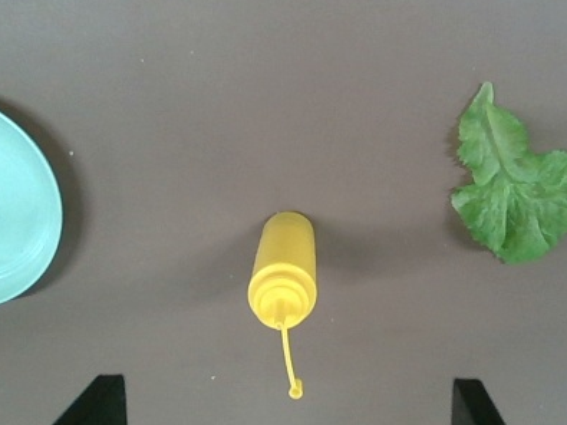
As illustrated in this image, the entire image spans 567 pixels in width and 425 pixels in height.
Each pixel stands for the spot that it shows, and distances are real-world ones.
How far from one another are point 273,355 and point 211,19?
1.063ft

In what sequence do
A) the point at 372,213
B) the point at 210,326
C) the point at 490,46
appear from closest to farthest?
the point at 490,46
the point at 372,213
the point at 210,326

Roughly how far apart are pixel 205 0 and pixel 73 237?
249mm

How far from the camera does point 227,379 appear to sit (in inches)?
22.61

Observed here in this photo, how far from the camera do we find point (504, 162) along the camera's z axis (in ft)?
1.584

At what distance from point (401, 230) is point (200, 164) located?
19.5 centimetres

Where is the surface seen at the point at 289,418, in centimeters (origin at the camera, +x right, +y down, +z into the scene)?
(0.7, 21.3, 58.6)

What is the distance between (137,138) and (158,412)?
285 mm

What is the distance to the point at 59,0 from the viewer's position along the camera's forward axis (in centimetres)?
47.2

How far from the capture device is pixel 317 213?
0.517 meters

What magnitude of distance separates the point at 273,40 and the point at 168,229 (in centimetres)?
19.7

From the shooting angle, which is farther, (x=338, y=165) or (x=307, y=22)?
(x=338, y=165)

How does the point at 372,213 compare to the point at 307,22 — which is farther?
the point at 372,213

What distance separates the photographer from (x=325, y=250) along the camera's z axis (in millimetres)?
528

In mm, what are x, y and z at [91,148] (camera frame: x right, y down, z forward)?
(-171, -57, 509)

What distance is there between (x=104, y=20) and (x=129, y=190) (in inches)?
5.85

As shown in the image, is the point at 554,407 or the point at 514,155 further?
the point at 554,407

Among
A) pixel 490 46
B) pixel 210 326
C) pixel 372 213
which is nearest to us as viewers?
pixel 490 46

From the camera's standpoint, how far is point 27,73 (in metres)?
0.492

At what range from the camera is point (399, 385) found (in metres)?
0.569

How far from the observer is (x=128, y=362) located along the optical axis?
0.573m

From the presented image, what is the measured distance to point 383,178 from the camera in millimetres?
504

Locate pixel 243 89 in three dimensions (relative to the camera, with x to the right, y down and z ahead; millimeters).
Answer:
(-34, -107, 486)
